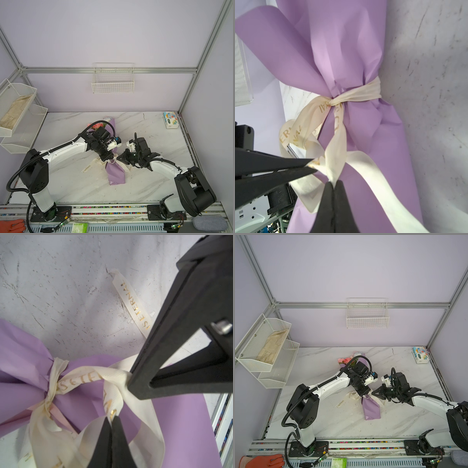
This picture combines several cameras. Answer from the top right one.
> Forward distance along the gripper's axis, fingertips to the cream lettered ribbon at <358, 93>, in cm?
5 centimetres forward.
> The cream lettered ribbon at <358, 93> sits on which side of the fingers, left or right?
For the cream lettered ribbon at <358, 93>, it's right.
